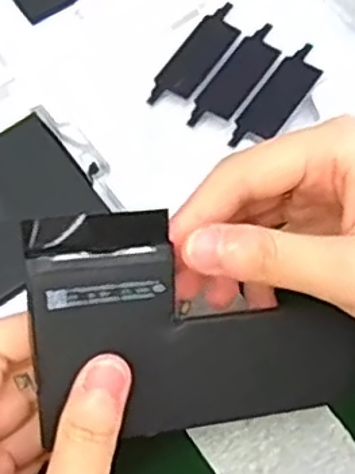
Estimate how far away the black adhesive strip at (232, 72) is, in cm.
32.7
